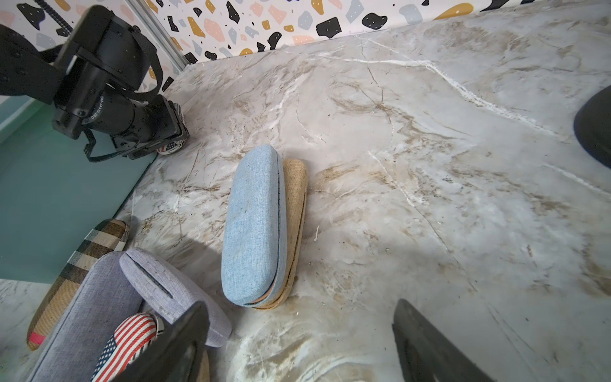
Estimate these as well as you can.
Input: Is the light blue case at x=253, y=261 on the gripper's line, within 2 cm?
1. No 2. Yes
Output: 1. No
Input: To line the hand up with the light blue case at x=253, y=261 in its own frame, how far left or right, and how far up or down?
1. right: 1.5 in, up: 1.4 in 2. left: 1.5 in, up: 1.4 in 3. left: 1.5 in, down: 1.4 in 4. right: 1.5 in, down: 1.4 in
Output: 3. left: 1.5 in, down: 1.4 in
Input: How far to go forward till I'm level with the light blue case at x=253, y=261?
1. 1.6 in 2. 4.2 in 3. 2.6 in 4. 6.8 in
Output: 3. 2.6 in
